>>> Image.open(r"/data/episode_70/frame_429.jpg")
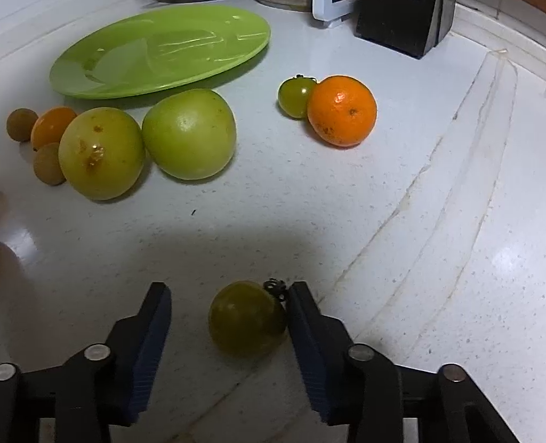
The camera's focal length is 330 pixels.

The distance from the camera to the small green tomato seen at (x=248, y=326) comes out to 0.106 m.
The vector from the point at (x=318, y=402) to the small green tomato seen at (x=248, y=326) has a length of 0.039 m.
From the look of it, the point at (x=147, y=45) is 0.293 m from the camera.
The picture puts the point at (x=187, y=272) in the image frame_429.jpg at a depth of 0.144 m.
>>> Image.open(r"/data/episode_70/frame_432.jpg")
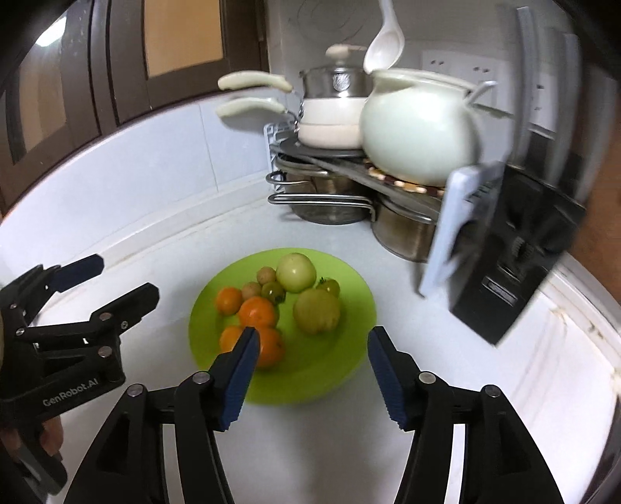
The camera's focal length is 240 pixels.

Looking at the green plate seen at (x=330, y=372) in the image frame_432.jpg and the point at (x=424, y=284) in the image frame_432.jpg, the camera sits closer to the green plate seen at (x=330, y=372) in the image frame_432.jpg.
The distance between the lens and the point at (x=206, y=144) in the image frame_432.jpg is 0.398 m.
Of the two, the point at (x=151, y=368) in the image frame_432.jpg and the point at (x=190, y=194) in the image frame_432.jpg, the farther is the point at (x=190, y=194) in the image frame_432.jpg.
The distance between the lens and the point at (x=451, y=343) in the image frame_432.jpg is 0.236 m.
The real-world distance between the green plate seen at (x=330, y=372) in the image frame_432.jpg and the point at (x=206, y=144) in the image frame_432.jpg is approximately 0.454 m.
